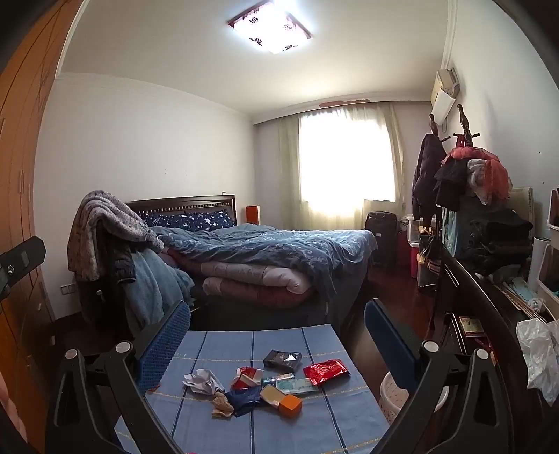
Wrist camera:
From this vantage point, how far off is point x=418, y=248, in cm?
Close to 210.8 cm.

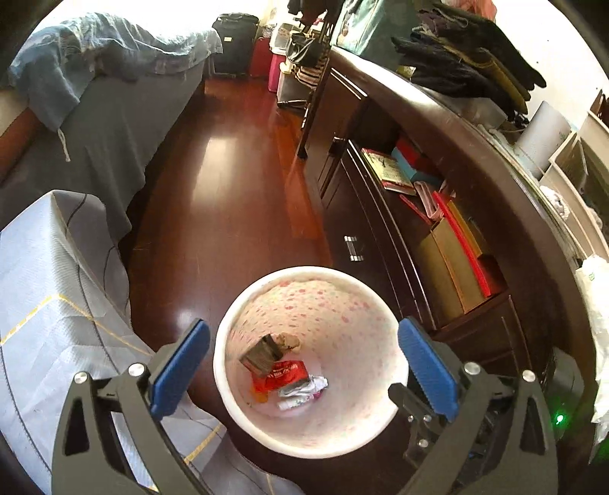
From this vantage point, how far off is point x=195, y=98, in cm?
Close to 134.8 cm.

